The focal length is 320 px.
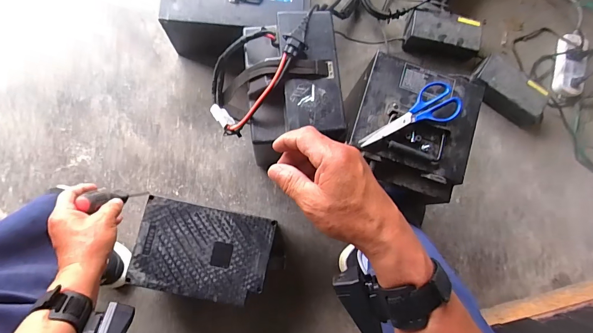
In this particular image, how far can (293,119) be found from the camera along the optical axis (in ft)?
1.756

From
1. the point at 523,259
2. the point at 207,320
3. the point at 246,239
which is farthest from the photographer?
the point at 523,259

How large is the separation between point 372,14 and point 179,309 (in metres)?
0.897

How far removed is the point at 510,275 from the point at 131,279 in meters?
0.891

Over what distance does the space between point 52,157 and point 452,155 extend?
0.876m

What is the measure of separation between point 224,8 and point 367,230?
62.9 cm

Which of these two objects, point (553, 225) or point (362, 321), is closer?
point (362, 321)

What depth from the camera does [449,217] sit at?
0.835m

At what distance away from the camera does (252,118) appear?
56.6 centimetres

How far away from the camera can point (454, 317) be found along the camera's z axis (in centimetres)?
27.9

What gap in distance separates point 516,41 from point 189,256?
104.3 cm

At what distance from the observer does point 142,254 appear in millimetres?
625

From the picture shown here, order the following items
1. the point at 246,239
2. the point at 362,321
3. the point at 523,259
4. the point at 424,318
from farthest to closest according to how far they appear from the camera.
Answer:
the point at 523,259
the point at 246,239
the point at 362,321
the point at 424,318

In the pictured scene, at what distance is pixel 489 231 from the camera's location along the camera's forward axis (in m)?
0.825

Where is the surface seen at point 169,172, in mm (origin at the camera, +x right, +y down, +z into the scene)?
(-316, 16, 800)

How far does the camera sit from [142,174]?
0.793 m

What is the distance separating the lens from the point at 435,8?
33.08 inches

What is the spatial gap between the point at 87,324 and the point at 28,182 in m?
0.582

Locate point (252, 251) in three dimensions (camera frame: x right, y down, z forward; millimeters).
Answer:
(-88, 169, 643)

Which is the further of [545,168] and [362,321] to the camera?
[545,168]

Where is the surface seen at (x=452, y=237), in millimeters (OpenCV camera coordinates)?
(402, 185, 834)

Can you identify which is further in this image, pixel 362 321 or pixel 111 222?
pixel 111 222

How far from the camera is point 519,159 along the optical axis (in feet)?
2.897
